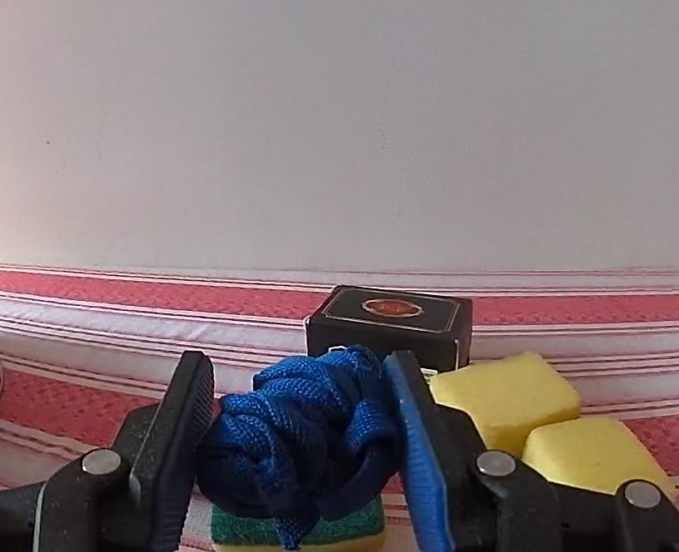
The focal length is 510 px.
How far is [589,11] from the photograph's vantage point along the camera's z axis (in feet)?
1.202

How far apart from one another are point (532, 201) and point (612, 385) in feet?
0.661

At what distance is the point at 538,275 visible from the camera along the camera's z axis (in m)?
0.449

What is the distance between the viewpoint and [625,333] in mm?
344

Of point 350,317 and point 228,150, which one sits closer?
point 350,317

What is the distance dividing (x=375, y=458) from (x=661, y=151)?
17.96 inches

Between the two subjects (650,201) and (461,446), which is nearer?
(461,446)

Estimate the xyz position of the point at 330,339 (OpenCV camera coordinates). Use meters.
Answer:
(-0.005, 0.036, 0.293)

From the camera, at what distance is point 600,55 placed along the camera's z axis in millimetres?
381

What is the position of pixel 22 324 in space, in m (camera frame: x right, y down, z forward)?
(-0.264, 0.046, 0.372)

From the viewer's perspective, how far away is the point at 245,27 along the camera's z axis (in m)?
0.391

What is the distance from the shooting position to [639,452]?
193 mm

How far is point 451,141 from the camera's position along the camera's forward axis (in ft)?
1.385

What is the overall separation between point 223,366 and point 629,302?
13.10 inches

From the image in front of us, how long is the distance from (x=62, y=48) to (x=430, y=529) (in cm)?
49.8

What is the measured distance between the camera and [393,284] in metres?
0.448

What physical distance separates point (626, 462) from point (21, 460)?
30.1cm

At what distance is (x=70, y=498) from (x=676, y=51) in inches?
20.83

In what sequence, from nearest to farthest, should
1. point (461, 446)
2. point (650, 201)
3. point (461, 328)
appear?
point (461, 446) → point (461, 328) → point (650, 201)

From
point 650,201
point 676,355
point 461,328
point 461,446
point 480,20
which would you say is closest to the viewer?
point 461,446

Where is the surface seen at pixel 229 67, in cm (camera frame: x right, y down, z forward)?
(-9.3, -17.7, 40.6)

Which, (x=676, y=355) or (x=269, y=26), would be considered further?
(x=269, y=26)

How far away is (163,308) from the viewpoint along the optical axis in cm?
40.8
